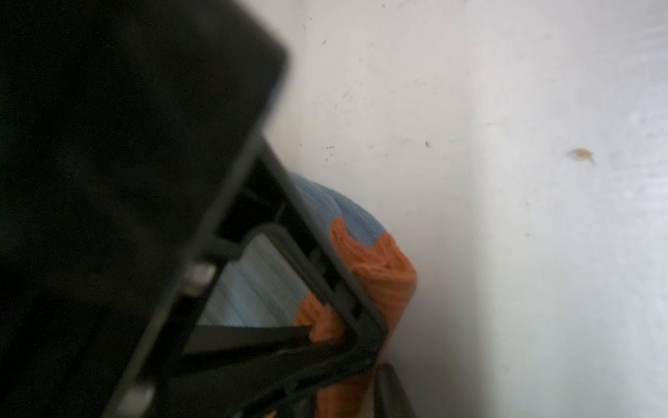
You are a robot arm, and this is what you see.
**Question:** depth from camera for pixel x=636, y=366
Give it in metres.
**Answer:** 0.063m

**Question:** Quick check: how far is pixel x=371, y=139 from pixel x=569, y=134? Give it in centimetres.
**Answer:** 6.5cm

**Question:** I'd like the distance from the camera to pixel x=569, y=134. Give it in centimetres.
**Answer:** 7.8cm

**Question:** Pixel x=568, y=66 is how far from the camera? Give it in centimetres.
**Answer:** 8.0cm

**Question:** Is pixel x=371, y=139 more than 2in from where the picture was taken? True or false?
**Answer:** True

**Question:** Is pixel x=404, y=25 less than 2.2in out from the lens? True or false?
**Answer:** False

